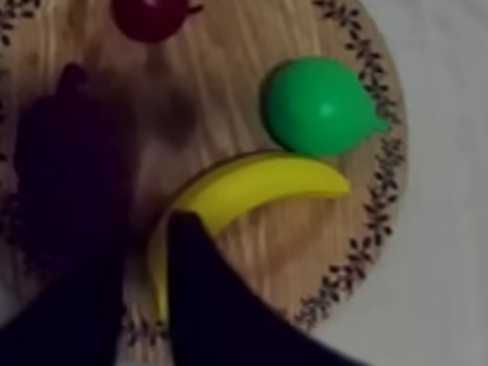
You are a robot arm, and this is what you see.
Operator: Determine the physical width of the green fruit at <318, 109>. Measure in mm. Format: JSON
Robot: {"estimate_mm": 63}
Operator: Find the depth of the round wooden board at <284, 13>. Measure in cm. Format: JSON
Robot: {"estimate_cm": 42.5}
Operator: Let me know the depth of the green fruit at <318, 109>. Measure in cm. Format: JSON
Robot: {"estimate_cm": 36.1}
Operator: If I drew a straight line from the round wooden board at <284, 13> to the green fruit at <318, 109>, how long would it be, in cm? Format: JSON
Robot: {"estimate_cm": 9.2}
